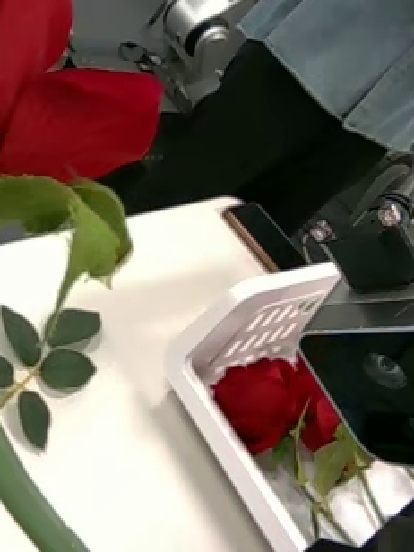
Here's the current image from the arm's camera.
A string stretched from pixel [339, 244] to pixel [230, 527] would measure 49 cm.
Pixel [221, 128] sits 123 cm from the camera.
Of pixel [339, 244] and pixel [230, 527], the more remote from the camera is pixel [230, 527].
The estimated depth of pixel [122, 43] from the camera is 290 cm.
